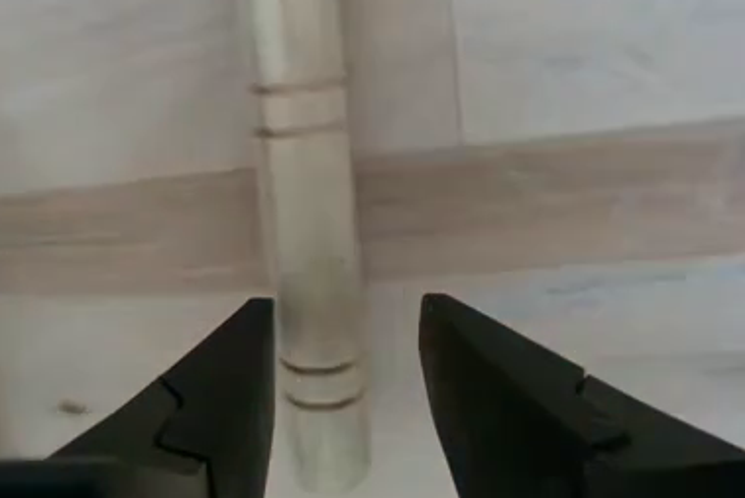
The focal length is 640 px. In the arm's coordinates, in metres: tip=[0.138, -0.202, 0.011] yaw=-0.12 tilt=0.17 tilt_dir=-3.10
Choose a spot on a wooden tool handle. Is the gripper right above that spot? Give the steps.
Wooden tool handle: pixel (307, 241)
Going straight down, the gripper lands at: (341, 318)
Error right in the picture ≈ -0.006 m
Error up in the picture ≈ 0.014 m
Picture right, in the arm's axes = (cos(yaw), sin(yaw)) = (cos(-0.12), sin(-0.12)) = (0.993, -0.120)
Picture up, in the arm's axes = (-sin(yaw), cos(yaw)) = (0.120, 0.993)
Move = error right · picture right + error up · picture up = -0.006 · (0.993, -0.120) + 0.014 · (0.120, 0.993) = (-0.004, 0.015) m
Goal = tip + move = (0.138, -0.202) + (-0.004, 0.015) = (0.134, -0.187) m
Length of the move = √((-0.004)² + 0.015²) = 0.016 m
Lined up (within 0.02 m)? 0.016 < 0.02, so yes
